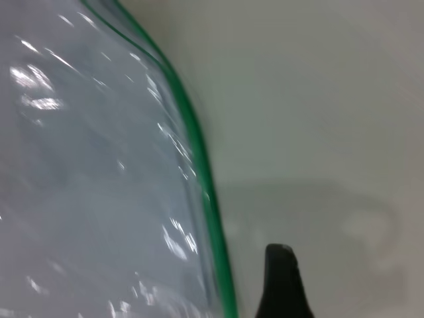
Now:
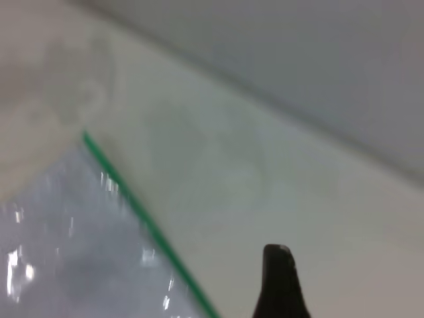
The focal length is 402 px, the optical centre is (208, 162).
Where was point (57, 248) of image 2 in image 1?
[70, 16]
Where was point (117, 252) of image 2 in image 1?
[165, 34]
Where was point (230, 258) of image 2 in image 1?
[341, 63]
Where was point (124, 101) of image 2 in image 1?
out of view
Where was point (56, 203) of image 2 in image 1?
out of view
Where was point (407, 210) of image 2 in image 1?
out of view
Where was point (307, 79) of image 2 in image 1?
out of view
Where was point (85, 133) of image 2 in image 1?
out of view
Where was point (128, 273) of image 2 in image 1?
[181, 68]
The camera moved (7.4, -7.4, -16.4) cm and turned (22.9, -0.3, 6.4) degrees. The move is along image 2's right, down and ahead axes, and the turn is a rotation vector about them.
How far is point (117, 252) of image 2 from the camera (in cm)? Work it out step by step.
Same point in image 1: (165, 34)
Lens distortion: small
Without the rotation = (165, 34) rotated by (-22.9, 0.3, -6.4) degrees = (164, 204)
Parallax in y = 204 - 252 = -48 px
Pixels from centre = 204 - 162 = 42 px
Depth = (focal length * move down - pixels from centre * move ahead) / parallax = (402 * (-7.4) - 42 * (-16.4)) / (-48) = (-2974.8 - (-688.8)) / (-48) = -2286 / (-48) = 47.6 cm
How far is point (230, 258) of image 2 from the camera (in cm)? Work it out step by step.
Same point in image 1: (341, 63)
Lens distortion: small
Without the rotation = (341, 63) rotated by (-22.9, 0.3, -6.4) degrees = (338, 212)
Parallax in x = 338 - 230 = 108 px
Pixels from centre = 338 - 208 = 130 px
Depth = (focal length * move right - pixels from centre * move ahead) / parallax = (402 * 7.4 - 130 * (-16.4)) / 108 = (2974.8 - (-2132)) / 108 = 5106.8 / 108 = 47.3 cm
